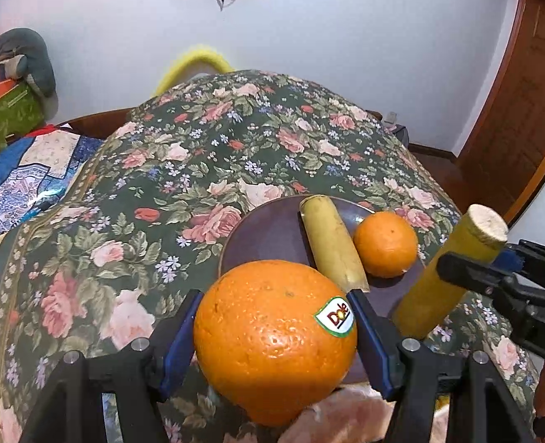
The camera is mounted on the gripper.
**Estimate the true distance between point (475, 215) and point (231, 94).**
46.2 centimetres.

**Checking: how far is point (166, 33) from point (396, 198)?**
129.1 centimetres.

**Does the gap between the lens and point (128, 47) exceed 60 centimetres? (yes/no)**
Yes.

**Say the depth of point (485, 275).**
10.3 centimetres.

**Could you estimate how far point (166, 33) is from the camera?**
93.3 centimetres.

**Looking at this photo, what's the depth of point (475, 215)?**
11.7 centimetres.

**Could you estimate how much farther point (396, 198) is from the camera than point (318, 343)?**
26.6 centimetres.

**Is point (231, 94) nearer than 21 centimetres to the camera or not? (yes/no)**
No.

